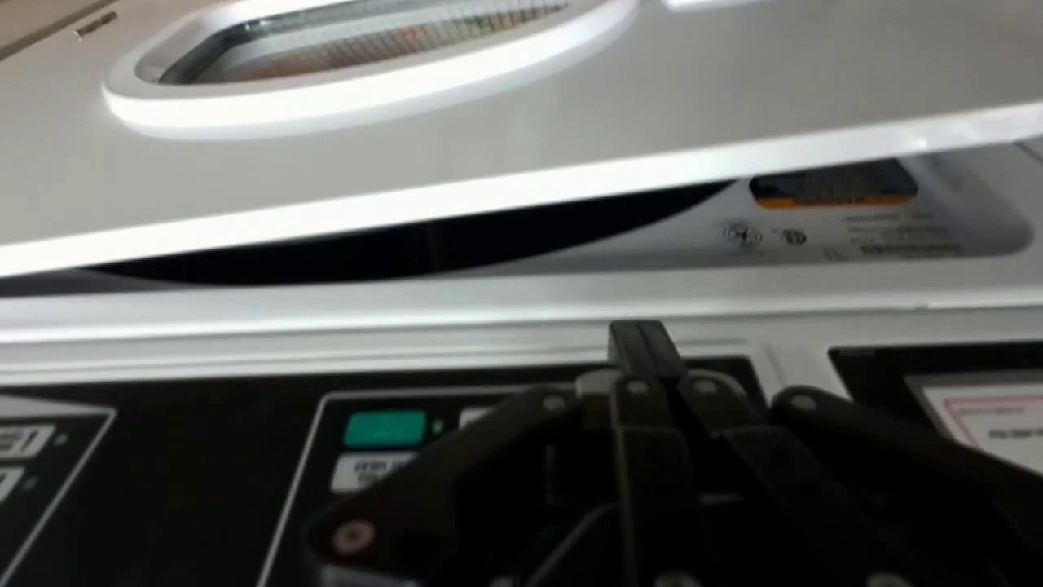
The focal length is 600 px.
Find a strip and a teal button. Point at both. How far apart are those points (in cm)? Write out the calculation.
Strip: at (195, 457), depth ≈ 18.0 cm
Teal button: at (385, 427), depth ≈ 18.5 cm
Gap across the image ≈ 5.6 cm
Depth gap = 18.5 - 18.0 = 0.5 cm
Distance = sqrt(gap across the image^2 + depth gap^2) = sqrt(5.6^2 + 0.5^2) = 5.6 cm
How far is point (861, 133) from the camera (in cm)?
20.7
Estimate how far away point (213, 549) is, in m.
0.16
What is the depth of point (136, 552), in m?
0.16
